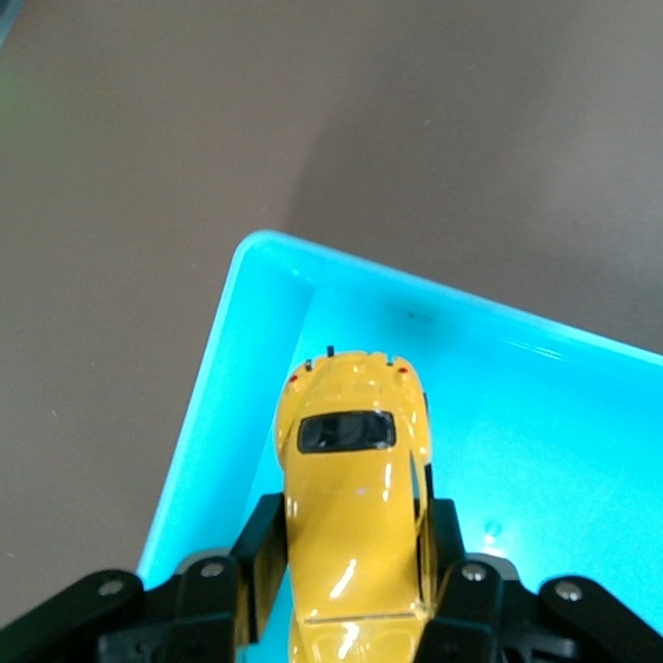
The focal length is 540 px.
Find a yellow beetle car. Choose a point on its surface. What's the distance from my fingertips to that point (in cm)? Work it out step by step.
Where the fingertips would meet: at (360, 528), depth ≈ 16.4 cm
Yellow beetle car: at (354, 449), depth ≈ 14.1 cm
Forward = object depth - fingertip depth = 14.1 - 16.4 = -2.3 cm
Right of the fingertips ≈ 0.0 cm
Down from the fingertips ≈ -2.9 cm
Total distance = sqrt(forward^2 + right^2 + down^2) = sqrt((-2.3)^2 + 0.0^2 + (-2.9)^2) = 3.7 cm
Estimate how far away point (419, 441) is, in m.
0.152
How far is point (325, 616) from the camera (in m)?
0.136
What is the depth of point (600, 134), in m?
0.314
